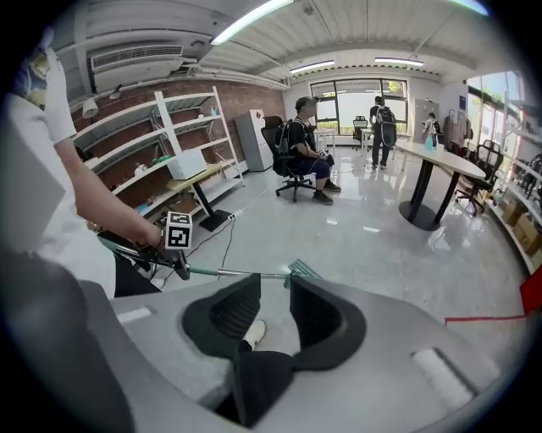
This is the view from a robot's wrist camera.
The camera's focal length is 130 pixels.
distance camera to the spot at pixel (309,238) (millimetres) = 1109
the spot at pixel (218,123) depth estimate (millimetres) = 2078
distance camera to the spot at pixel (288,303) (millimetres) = 721
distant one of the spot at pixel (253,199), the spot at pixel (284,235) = spot at pixel (253,199)
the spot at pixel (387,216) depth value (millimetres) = 1082
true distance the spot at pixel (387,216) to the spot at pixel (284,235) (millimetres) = 1113
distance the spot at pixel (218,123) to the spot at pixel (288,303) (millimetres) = 2983
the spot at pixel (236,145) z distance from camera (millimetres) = 2597
